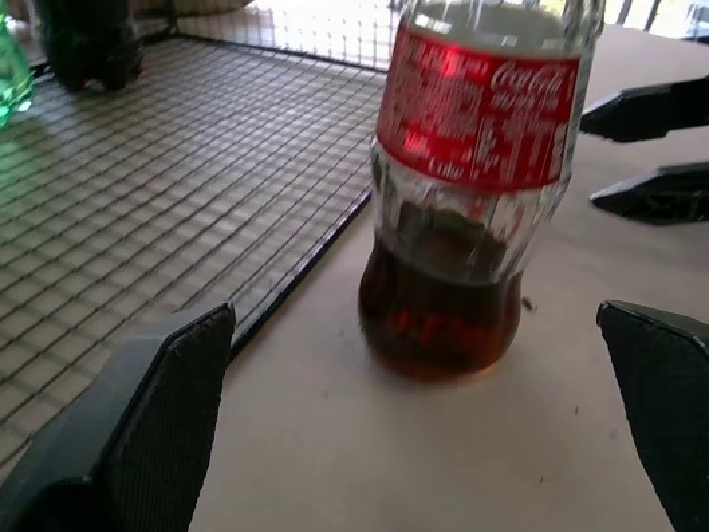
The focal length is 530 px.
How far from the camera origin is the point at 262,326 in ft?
0.635

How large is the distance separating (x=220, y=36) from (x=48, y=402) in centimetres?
40.3

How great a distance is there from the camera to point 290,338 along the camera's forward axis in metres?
0.190

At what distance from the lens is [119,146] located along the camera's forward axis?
30.5 cm

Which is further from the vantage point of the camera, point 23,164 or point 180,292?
point 23,164

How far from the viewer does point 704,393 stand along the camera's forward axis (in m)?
0.069

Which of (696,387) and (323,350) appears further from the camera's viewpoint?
(323,350)

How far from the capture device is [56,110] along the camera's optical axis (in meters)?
0.338

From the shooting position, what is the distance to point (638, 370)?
0.279ft

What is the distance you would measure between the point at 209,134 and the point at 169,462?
0.925 feet

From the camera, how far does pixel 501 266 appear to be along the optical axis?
0.537 ft

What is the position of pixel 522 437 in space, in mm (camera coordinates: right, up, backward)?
(51, -52, -157)

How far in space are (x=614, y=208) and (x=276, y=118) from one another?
0.704 ft

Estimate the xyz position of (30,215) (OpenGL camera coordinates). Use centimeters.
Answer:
(-14.6, 2.3, -24.2)

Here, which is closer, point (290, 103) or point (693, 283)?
point (693, 283)

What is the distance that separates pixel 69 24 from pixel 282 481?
0.300m

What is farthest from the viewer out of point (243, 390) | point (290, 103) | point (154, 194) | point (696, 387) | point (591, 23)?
point (290, 103)

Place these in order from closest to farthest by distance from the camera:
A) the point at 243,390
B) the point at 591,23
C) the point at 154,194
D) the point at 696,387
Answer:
the point at 696,387
the point at 591,23
the point at 243,390
the point at 154,194

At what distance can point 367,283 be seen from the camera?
0.188 meters

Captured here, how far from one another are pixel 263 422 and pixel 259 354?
0.029 metres

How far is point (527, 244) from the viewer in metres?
0.163

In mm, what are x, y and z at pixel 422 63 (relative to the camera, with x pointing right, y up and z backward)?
(18, 52, -137)

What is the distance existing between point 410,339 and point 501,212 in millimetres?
54
